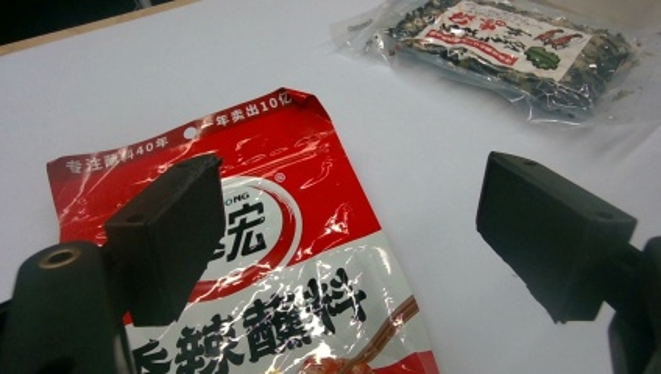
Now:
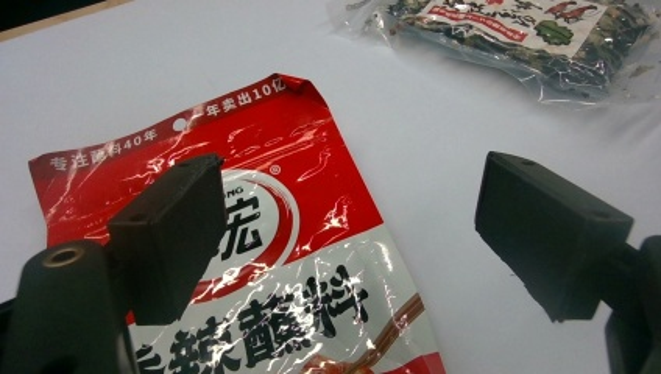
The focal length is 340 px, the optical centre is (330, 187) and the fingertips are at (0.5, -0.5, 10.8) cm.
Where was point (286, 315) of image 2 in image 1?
[287, 314]
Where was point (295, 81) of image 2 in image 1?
[300, 95]
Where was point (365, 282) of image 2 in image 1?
[363, 284]
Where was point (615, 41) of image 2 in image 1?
[598, 67]
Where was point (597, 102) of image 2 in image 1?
[582, 122]
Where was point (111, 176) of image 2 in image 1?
[123, 180]
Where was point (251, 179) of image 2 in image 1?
[257, 186]
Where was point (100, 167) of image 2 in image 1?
[113, 171]
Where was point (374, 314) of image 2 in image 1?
[372, 313]
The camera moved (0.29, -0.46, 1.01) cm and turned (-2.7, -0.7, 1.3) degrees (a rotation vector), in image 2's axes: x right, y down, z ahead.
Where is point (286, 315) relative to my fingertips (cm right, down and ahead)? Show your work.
In image 1: (287, 314)
Lens distortion: small
Without the rotation = (287, 314) rotated by (2.7, 0.7, -1.3) degrees = (295, 297)
Shift in y = 297 - 315 = -18 px
Pixels from centre = 297 - 187 = 110 px
Depth = (focal length * move down - pixels from centre * move ahead) / shift = (340 * (-0.46) - 110 * 1.01) / (-18) = (-156.4 - 111.1) / (-18) = -267.5 / (-18) = 14.9 cm
Right of the camera = (x - centre x) * depth / focal length = (286 - 330) * 14.9 / 340 = -1.9 cm
Down from the camera = (y - centre y) * depth / focal length = (315 - 187) * 14.9 / 340 = 5.6 cm
Offset = (right, down, depth) - fingertips = (-1.9, 5.6, 14.9) - (0.5, -0.5, 10.8) = (-2.4, 6.1, 4.1) cm
If I closed now, would that point be between the fingertips? no
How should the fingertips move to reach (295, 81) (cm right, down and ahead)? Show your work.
In image 1: (300, 95)
Lens distortion: small
Without the rotation = (300, 95) rotated by (2.7, 0.7, -1.3) degrees = (302, 78)
Shift in x = 302 - 295 = 7 px, too small to triangulate
Estimated depth ≈ 17.9 cm
Right of the camera = (x - centre x) * depth / focal length = (295 - 330) * 17.9 / 340 = -1.8 cm
Down from the camera = (y - centre y) * depth / focal length = (81 - 187) * 17.9 / 340 = -5.6 cm
Offset = (right, down, depth) - fingertips = (-1.8, -5.6, 17.9) - (0.5, -0.5, 10.8) = (-2.3, -5.1, 7.1) cm
If I closed now, would that point be between the fingertips? no
